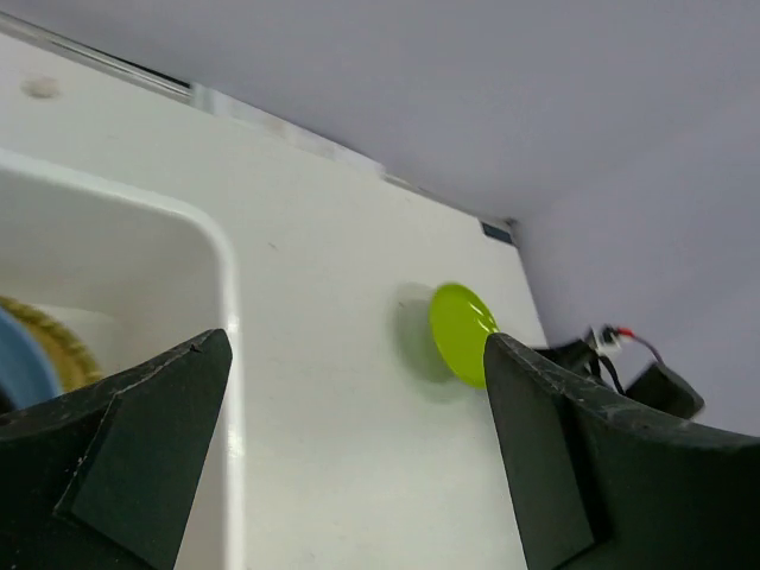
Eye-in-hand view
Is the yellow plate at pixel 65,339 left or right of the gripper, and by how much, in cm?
Approximately 19.3 cm left.
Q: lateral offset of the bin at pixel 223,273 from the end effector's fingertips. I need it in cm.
It's 8.9 cm left.
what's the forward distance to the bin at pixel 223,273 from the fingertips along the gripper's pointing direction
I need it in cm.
11.3 cm from the fingertips.
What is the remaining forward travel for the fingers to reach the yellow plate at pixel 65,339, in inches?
About 3.2 in along the axis.
